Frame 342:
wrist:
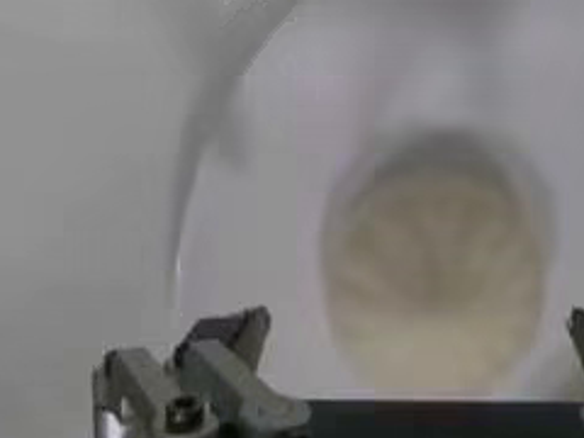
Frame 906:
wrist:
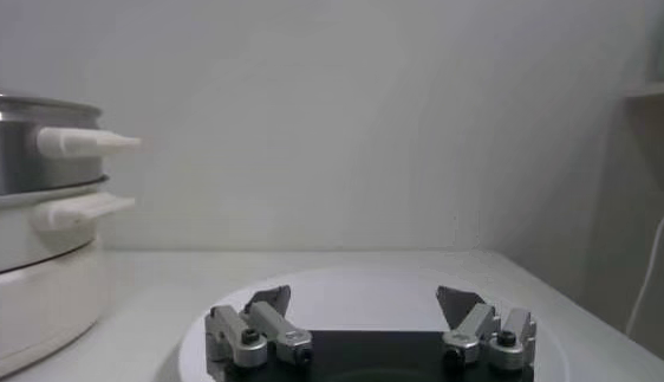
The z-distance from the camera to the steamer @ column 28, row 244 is thirty-two centimetres.
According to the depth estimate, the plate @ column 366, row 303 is forty-four centimetres from the camera.
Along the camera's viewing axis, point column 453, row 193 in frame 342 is twenty-nine centimetres out.
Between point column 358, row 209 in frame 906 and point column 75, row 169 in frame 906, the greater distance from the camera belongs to point column 358, row 209 in frame 906.
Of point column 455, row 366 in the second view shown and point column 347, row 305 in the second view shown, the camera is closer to point column 455, row 366 in the second view shown.
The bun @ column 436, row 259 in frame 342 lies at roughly thirty centimetres from the camera.
